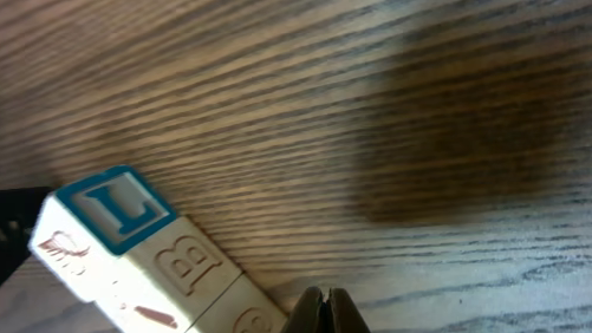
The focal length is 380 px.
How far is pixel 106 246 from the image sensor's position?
0.115 meters

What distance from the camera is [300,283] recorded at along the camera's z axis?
0.132 metres

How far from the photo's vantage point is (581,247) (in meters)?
0.090

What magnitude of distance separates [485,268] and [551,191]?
0.028 m

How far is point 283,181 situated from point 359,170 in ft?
0.084

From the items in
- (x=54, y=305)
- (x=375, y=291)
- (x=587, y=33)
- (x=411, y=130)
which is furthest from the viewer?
(x=54, y=305)

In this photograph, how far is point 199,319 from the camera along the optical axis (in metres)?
0.117

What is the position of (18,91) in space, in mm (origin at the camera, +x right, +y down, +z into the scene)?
(-113, -31, 164)

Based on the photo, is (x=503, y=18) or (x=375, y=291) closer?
(x=503, y=18)

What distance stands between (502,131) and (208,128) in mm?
87

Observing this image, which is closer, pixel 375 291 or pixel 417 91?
pixel 417 91

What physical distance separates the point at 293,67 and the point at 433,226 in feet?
0.194

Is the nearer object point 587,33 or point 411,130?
point 587,33

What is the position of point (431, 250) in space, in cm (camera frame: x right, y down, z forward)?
(3.9, 2.4, 10.7)

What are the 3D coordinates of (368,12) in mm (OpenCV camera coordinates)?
(18, -38, 95)

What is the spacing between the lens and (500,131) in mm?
90

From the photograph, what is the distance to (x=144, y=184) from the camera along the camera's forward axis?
13.9cm

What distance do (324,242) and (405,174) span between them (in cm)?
3.6

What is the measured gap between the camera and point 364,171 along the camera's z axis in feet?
0.356

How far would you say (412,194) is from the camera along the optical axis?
104 mm

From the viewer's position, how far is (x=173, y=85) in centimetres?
12.8

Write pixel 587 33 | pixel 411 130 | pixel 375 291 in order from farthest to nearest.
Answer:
pixel 375 291 > pixel 411 130 > pixel 587 33

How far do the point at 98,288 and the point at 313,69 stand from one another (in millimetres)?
96
